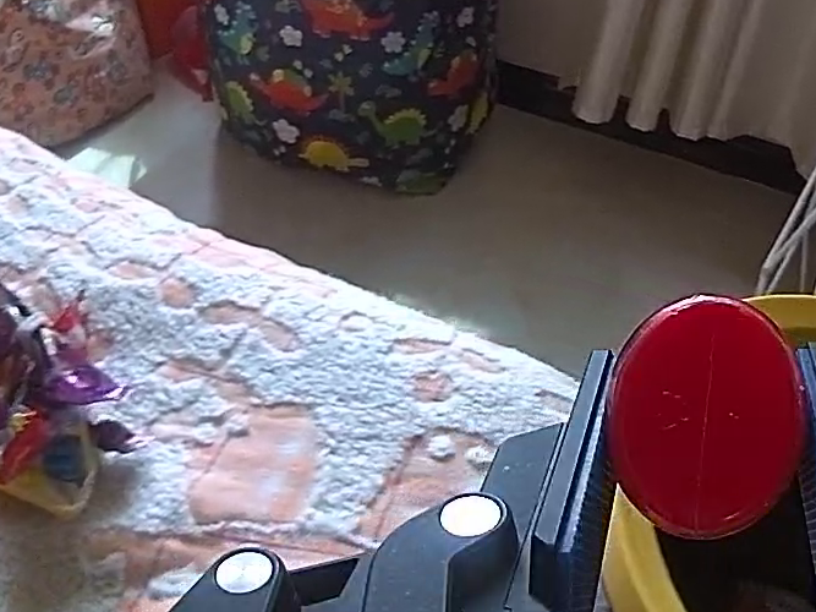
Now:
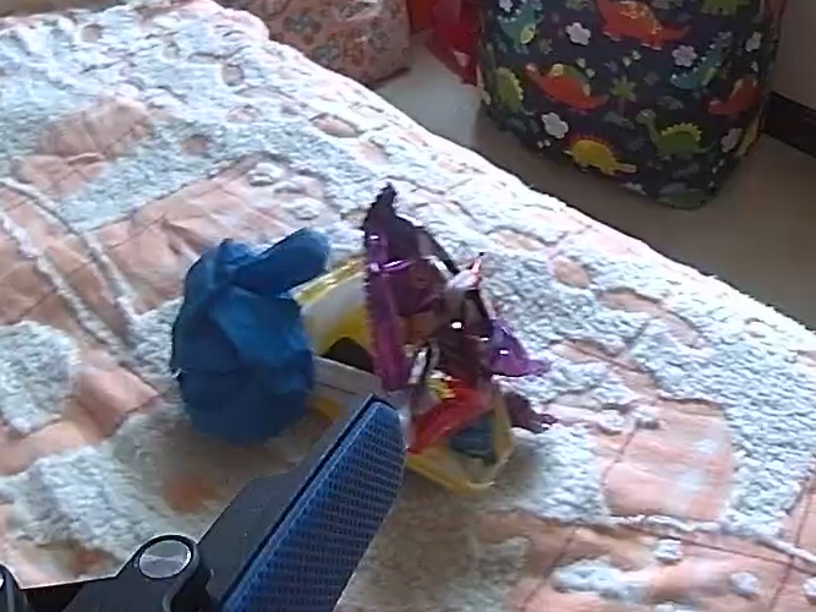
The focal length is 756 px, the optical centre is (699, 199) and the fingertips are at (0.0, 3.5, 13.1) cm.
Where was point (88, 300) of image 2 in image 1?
out of view
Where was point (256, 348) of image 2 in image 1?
out of view
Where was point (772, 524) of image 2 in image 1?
[350, 519]
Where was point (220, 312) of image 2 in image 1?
out of view
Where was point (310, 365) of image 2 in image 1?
out of view
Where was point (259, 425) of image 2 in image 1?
out of view
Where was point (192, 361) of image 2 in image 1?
out of view
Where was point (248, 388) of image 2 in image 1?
out of view
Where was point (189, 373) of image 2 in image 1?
out of view
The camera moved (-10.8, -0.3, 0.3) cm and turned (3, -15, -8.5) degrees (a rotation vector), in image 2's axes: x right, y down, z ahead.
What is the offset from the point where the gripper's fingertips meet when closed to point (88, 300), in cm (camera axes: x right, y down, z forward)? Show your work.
Same point in image 1: out of view, so can't triangulate
Estimated depth ~ 22.6 cm
Right of the camera ~ -24.4 cm
Down from the camera ~ 4.0 cm
Offset = (right, down, depth) - fingertips = (-24.4, 4.0, 22.6) - (0.0, 3.5, 13.1) = (-24.4, 0.5, 9.5) cm
Would closing now pinch that exact spot? no
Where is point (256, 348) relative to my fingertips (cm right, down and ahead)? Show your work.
Same point in image 1: out of view, so can't triangulate
Estimated depth ~ 21.0 cm
Right of the camera ~ -14.3 cm
Down from the camera ~ 4.8 cm
Offset = (right, down, depth) - fingertips = (-14.3, 4.8, 21.0) - (0.0, 3.5, 13.1) = (-14.3, 1.3, 7.9) cm
Would closing now pinch that exact spot? no
